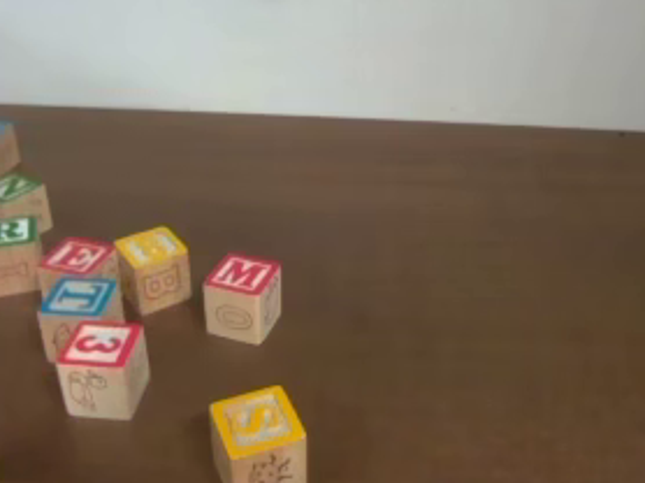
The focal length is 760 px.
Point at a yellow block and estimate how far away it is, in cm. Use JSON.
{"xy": [254, 416], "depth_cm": 29.5}
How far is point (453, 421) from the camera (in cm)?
33.6
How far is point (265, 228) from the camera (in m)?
0.476
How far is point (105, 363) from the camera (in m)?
0.320
